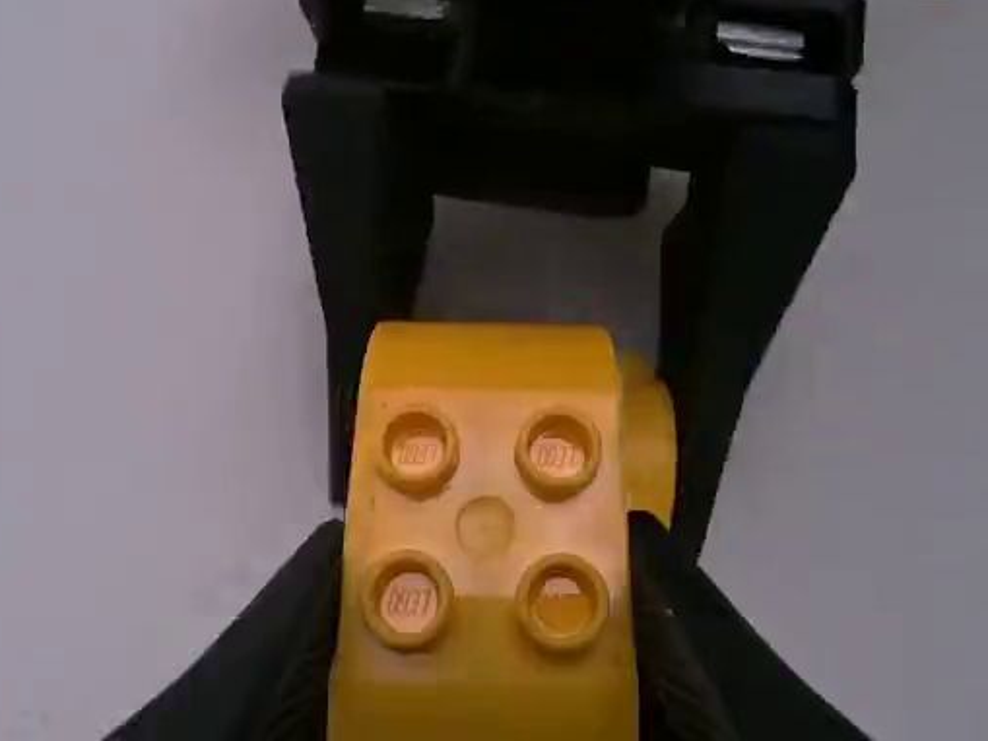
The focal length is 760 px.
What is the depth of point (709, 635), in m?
0.06
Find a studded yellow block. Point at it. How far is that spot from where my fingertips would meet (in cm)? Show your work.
Where the fingertips would meet: pixel (488, 557), depth ≈ 9.5 cm
Studded yellow block: pixel (488, 600), depth ≈ 8.0 cm
Ahead = object depth − fingertip depth = 8.0 − 9.5 = -1.5 cm
Right of the fingertips ≈ 0.0 cm
Down from the fingertips ≈ -0.1 cm
Distance = √(ahead² + right² + down²) = √((-1.5)² + 0.0² + (-0.1)²) = 1.5 cm
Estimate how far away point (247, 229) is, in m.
0.20
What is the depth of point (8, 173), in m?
0.21
